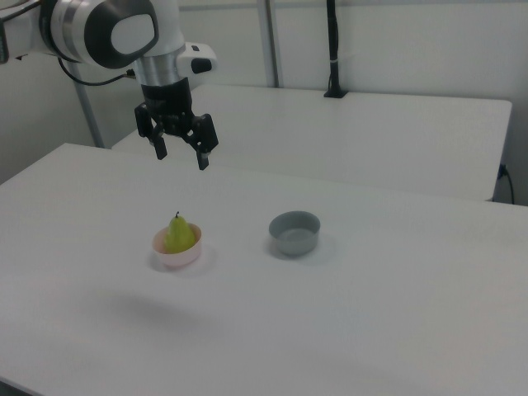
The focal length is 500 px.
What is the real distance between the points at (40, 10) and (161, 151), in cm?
31.1
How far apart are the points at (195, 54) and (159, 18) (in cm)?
8.1
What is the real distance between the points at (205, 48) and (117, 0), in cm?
17.6
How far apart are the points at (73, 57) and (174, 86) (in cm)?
15.9
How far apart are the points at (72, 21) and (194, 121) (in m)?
0.245
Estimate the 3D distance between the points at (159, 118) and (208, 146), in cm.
9.9
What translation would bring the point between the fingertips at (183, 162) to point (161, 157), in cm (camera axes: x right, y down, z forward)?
-4.3, -0.8, 1.1
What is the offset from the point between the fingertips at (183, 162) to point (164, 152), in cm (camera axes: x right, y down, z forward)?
-3.8, -1.9, 1.6
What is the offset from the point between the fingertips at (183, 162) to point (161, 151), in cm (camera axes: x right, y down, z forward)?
-4.2, -2.0, 0.7
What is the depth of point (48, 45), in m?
0.699
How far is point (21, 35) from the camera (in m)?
0.673
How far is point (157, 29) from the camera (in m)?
0.714
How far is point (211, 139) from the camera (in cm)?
84.7
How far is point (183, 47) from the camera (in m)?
0.767
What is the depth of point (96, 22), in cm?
63.4
